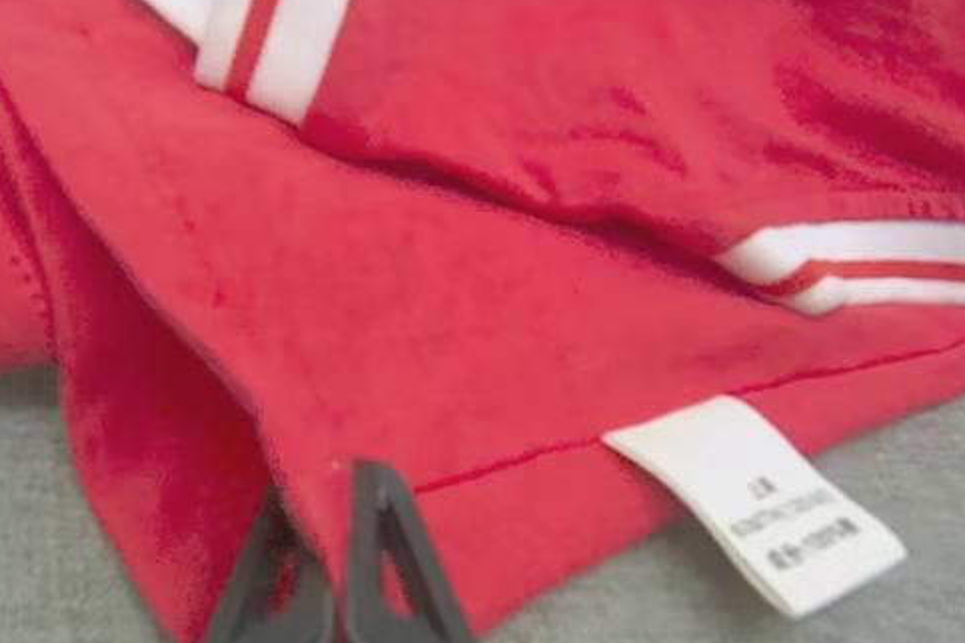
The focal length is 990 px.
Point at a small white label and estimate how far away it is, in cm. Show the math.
Pixel: (760, 504)
Endpoints: (674, 413), (852, 590)
Apparent span = sqrt((852 - 674)^2 + (590 - 413)^2) = 251 px
Actual span: about 3.2 cm
Depth = focal length * actual span / apparent span = 990 * 3.2 / 251 = 12.6 cm
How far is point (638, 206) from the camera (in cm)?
14.9
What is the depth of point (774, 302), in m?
0.154
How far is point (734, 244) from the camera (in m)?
0.149
